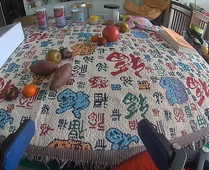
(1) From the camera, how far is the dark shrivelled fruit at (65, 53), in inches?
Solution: About 13.9 inches from the camera.
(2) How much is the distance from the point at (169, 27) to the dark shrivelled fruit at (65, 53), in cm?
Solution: Around 246.5 centimeters, point to point.
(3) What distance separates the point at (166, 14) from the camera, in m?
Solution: I'd estimate 1.964 meters.
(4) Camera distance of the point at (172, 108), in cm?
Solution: That's 25.5 centimeters.
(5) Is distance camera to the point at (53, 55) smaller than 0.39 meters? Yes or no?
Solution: Yes.
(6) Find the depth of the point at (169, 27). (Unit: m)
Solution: Maybe 2.022 meters.
